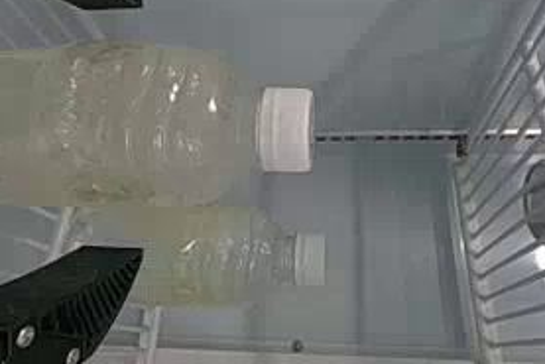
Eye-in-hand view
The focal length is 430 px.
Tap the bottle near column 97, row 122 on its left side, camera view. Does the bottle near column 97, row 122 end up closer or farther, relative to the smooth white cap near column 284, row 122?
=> closer
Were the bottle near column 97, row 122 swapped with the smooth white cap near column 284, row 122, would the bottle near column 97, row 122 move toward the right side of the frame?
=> yes
